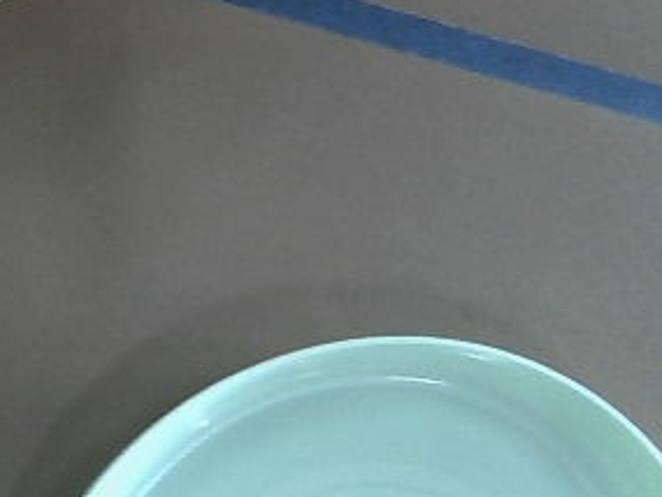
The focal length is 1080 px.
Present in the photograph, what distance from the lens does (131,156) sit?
0.947ft

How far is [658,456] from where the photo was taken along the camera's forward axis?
303 mm

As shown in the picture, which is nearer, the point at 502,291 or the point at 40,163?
the point at 40,163

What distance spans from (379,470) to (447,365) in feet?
0.112

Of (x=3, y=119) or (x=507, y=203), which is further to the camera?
(x=507, y=203)

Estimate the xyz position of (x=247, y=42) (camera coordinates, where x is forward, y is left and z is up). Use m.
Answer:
(0.296, 0.023, 0.056)

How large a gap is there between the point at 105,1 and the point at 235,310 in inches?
3.59

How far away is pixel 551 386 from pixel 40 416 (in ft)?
0.449

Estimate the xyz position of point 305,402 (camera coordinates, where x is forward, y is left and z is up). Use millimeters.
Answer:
(291, 7, -42)

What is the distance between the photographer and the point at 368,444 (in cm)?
29.7

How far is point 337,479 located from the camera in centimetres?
29.4

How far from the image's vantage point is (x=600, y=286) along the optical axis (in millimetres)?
320

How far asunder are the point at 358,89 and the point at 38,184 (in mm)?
92

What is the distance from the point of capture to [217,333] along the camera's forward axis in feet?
0.969

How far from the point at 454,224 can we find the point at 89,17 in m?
0.116

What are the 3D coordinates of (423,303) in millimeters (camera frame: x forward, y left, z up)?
(309, -26, -15)

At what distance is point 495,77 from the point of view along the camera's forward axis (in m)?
0.312

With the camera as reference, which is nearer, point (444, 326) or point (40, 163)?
point (40, 163)

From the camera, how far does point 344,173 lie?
0.993 feet

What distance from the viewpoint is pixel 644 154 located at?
0.323 m
